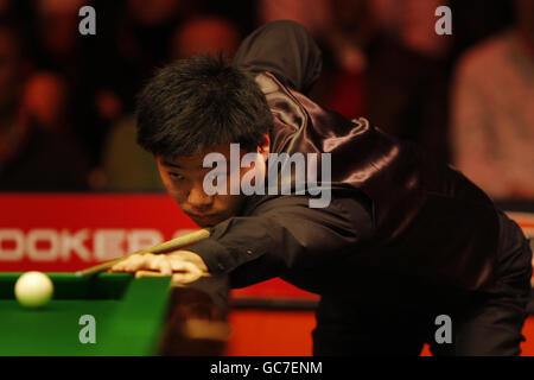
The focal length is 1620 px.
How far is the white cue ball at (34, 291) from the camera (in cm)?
417.6
